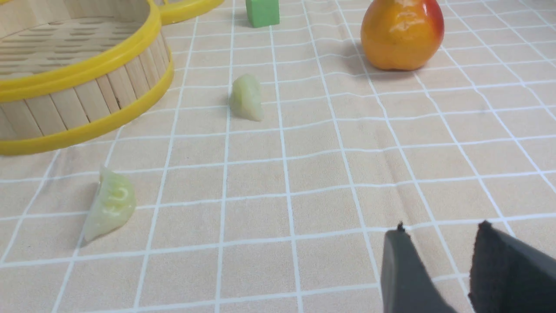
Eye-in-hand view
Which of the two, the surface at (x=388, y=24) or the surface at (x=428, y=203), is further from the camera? surface at (x=388, y=24)
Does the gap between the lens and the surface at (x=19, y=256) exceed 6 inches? yes
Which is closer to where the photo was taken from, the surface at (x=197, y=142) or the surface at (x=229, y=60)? surface at (x=197, y=142)
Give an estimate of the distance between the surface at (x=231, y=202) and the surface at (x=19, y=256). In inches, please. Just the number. 5.7
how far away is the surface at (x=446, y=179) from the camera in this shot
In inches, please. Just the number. 11.8
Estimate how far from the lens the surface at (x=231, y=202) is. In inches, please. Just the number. 11.5
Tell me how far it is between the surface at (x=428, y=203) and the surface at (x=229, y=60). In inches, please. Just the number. 11.0
